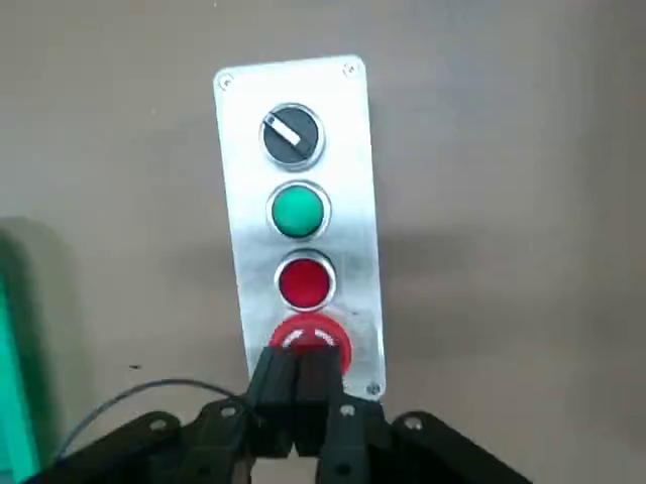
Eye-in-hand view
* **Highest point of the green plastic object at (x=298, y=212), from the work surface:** 3.1 inches
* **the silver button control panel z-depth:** 6.6 inches
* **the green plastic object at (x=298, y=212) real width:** 0.9 inches
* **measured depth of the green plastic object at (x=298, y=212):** 6.9 inches
